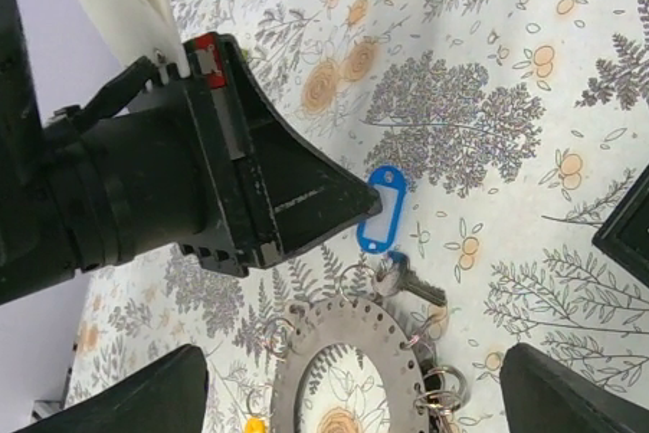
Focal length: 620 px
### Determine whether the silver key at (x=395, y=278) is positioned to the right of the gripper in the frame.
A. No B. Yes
B

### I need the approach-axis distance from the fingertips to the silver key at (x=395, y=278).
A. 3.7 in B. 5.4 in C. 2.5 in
B

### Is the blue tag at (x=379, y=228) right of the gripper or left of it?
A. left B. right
B

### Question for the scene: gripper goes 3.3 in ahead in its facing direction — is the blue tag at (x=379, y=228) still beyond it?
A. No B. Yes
B

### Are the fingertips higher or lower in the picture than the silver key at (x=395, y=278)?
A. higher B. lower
B

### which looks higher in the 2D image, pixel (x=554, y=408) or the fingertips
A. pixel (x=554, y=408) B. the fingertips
B

